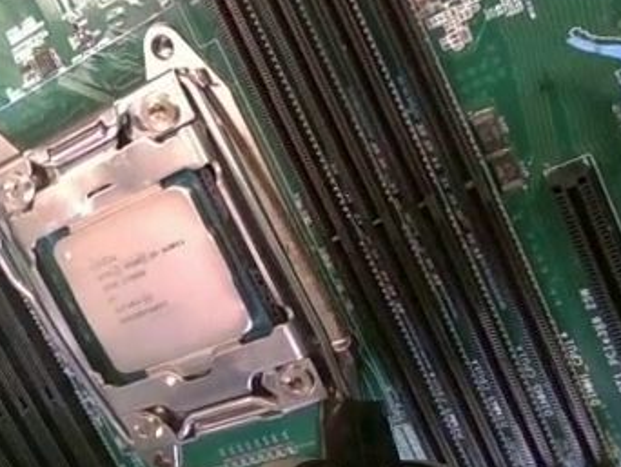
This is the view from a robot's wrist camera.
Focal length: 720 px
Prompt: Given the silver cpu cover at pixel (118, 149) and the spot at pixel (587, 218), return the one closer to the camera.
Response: The spot at pixel (587, 218) is closer to the camera.

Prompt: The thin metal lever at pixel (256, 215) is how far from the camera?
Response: Estimated at 15.8 cm.

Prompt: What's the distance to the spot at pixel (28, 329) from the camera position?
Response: Maybe 19.1 cm.

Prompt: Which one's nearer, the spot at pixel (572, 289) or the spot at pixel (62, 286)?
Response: The closer one is the spot at pixel (572, 289).

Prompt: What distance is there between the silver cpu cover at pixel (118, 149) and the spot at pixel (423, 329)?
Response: Looks like 7.9 cm.

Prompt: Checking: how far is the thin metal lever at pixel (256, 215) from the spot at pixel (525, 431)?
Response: About 7.5 cm, straight-line.

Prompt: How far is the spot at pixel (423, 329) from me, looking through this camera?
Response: Close to 15.6 cm.

